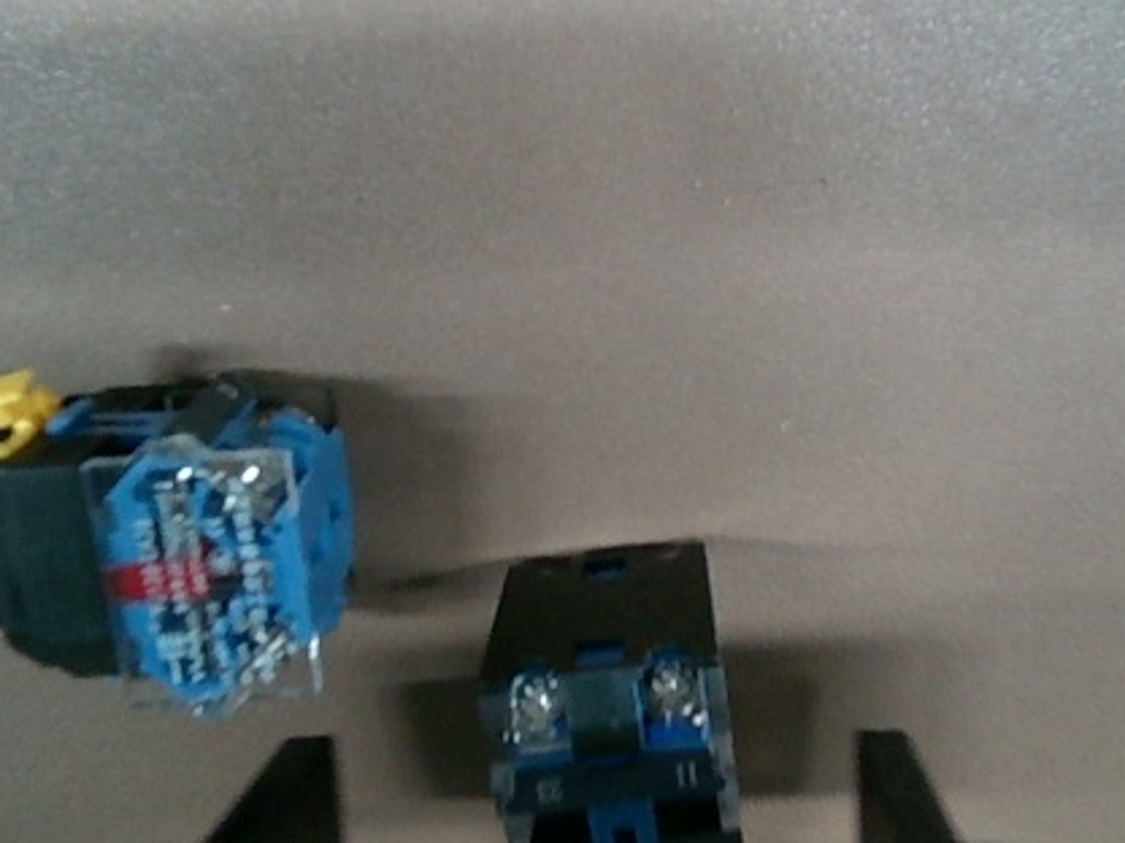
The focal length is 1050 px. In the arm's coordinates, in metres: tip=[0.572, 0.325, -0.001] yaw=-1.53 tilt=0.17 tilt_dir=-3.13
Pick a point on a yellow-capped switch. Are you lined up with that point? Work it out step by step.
Yellow-capped switch: at (620, 776)
Where the gripper would land: (597, 765)
Gap right in the picture ≈ 0.005 m
Gap up in the picture ≈ 0.022 m
Picture right, in the arm's axes = (cos(yaw), sin(yaw)) = (cos(-1.53), sin(-1.53)) = (0.041, -0.999)
Picture up, in the arm's axes = (-sin(yaw), cos(yaw)) = (0.999, 0.041)
Move = gap right × picture right + gap up × picture up = 0.005 × (0.041, -0.999) + 0.022 × (0.999, 0.041) = (0.022, -0.004) m
New position = tip + move = (0.572, 0.325) + (0.022, -0.004) = (0.594, 0.321) m
Length of the move = √(0.022² + (-0.004)²) = 0.022 m
Lined up (within 0.02 m)? 0.022 ≥ 0.02, so no
